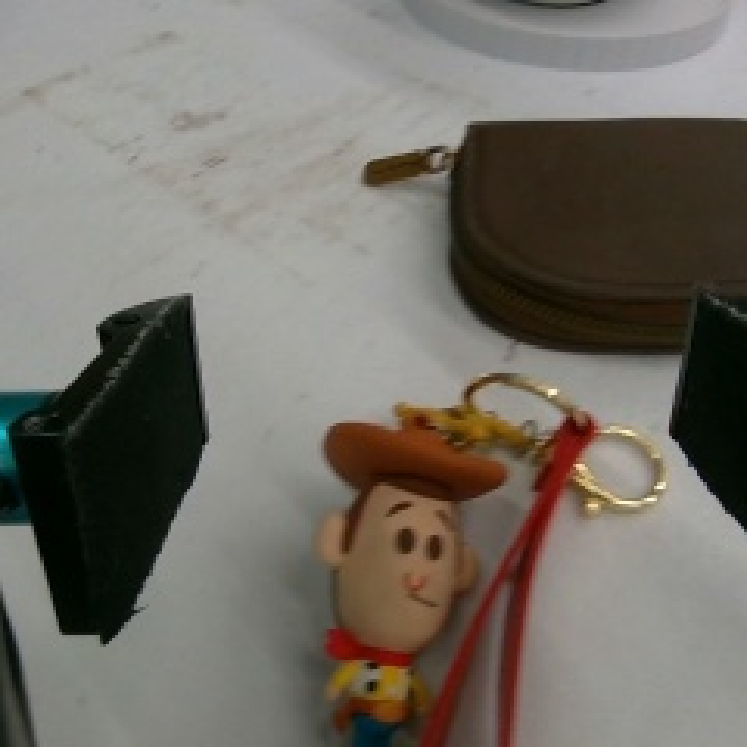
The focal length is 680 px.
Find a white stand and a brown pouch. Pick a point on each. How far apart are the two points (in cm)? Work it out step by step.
White stand: pixel (617, 35), depth ~ 28.9 cm
Brown pouch: pixel (617, 213), depth ~ 19.0 cm
Offset across the image ~ 10.6 cm
Depth offset = 28.9 - 19.0 = 9.9 cm
Straight-line distance = sqrt(offset across the image**2 + depth offset**2) = sqrt(10.6**2 + 9.9**2) = 14.5 cm
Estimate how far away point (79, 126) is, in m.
0.262
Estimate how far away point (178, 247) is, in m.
0.218
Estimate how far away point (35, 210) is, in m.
0.229
